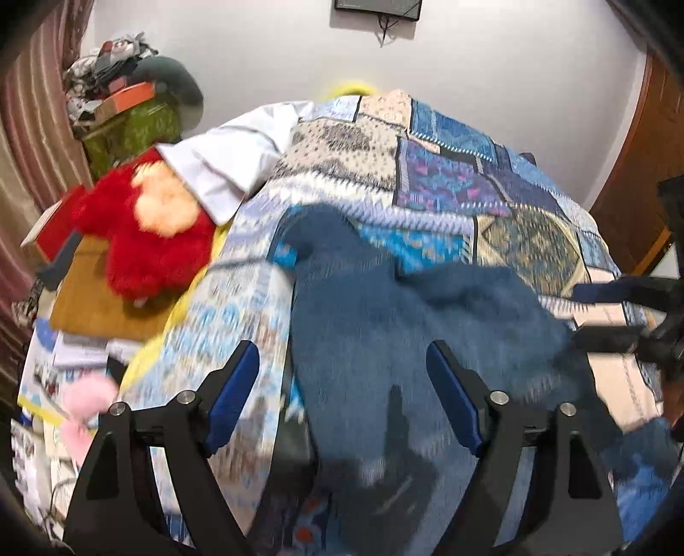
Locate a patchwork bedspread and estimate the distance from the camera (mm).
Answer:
(526, 239), 331 mm

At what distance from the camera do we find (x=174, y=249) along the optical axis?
0.295m

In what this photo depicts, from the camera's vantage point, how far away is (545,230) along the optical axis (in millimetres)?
333

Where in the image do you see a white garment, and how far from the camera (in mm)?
[240, 158], 410 mm

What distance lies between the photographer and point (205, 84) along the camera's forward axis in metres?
1.009

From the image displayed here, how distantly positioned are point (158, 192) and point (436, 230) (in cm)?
40.0

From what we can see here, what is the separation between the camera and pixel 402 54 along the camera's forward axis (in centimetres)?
95.8

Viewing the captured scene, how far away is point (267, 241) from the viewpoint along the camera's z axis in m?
0.274

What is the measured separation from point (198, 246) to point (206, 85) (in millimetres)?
1339

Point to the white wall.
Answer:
(491, 64)

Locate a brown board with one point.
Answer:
(98,303)

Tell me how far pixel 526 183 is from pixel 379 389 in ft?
1.947

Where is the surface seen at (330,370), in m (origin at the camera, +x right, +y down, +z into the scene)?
(-0.008, 0.061, 0.162)

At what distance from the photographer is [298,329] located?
0.174 meters

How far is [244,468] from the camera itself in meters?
0.129

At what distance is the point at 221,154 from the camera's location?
39.5 cm

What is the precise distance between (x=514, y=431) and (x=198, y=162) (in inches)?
18.89

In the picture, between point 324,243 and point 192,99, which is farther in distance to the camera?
point 192,99

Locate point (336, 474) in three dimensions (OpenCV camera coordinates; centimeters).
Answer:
(-0.4, 12.4, 12.9)

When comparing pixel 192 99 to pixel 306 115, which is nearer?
pixel 306 115

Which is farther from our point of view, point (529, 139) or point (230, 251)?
point (529, 139)

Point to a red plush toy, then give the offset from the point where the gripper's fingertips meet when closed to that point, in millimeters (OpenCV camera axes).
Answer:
[145, 239], offset (-256, -81, 138)
